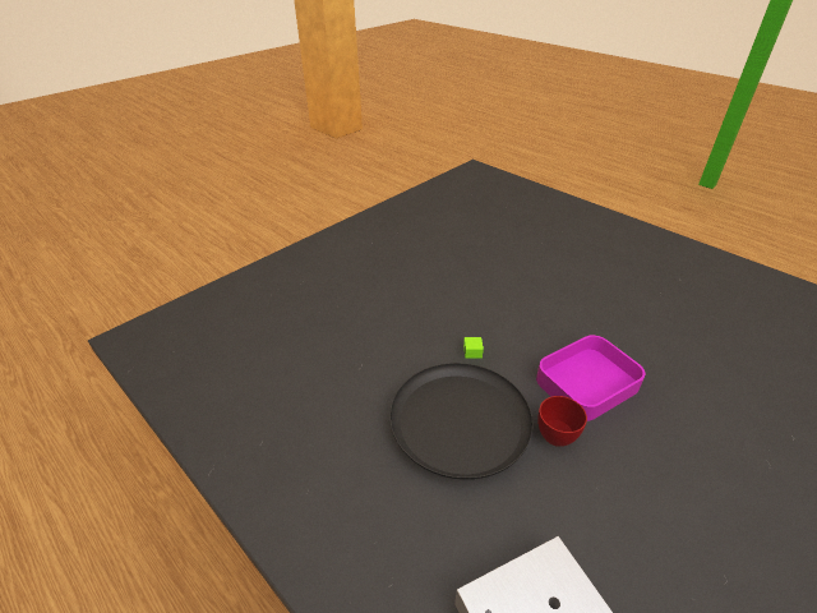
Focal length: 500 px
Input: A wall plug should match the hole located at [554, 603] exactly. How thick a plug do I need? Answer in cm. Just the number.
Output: 1.2
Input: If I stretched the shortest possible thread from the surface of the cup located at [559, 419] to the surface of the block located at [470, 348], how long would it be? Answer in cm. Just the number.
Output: 14.4
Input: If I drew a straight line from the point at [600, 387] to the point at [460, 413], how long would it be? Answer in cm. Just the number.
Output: 22.3
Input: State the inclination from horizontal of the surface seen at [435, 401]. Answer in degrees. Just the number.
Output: 0
